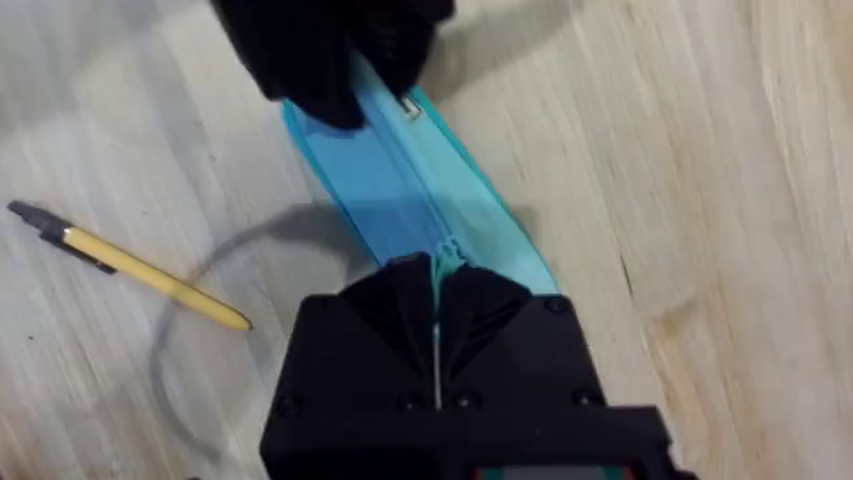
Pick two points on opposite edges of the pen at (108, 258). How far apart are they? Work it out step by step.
True size ≈ 14.7 cm
Edges: (9, 206), (246, 330)
Apparent size = √((246 − 9)² + (330 − 206)²) = 267 px
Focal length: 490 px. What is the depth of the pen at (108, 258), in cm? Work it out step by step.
Depth = focal length × true size / apparent size = 490 × 14.7 / 267 = 27.0 cm
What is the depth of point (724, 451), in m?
0.355
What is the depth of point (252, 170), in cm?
29.7
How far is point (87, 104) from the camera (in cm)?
28.2
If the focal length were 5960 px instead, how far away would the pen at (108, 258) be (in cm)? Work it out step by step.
Depth = focal length × true size / apparent size = 5960 × 14.7 / 267 = 328.1 cm
